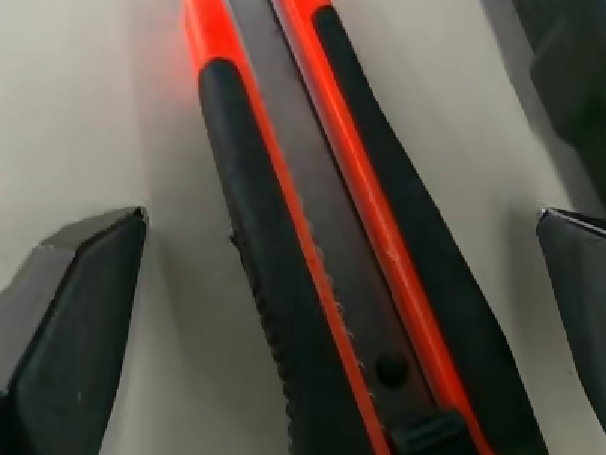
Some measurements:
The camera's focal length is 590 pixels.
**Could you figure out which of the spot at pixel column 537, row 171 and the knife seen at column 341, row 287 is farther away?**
The spot at pixel column 537, row 171

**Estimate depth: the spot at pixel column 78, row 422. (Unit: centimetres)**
Approx. 7.3 centimetres

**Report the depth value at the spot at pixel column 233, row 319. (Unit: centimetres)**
Approx. 10.2 centimetres

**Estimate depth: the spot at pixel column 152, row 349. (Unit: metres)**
Approx. 0.098 metres

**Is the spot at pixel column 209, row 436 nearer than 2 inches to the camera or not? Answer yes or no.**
No

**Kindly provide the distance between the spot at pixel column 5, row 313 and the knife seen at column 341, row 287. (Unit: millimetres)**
Approx. 47 millimetres

